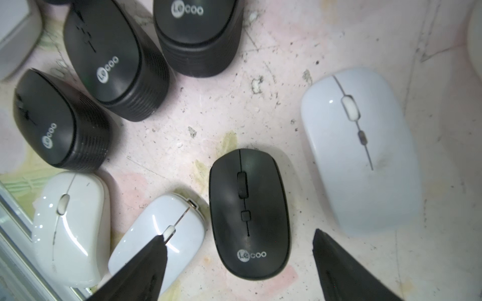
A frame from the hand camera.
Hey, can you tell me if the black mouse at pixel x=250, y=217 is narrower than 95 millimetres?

Yep.

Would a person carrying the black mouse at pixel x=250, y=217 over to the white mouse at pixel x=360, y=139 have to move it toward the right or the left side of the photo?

right

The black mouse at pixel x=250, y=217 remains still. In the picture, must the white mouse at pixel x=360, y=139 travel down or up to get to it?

down

